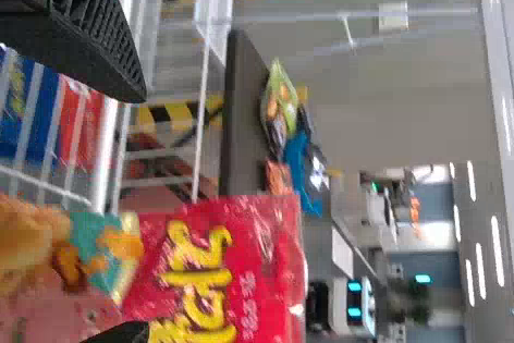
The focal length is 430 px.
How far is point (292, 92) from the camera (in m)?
1.533
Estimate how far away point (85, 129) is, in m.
0.398
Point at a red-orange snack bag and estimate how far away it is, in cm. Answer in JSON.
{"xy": [218, 288], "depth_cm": 28.2}
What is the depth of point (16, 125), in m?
0.355
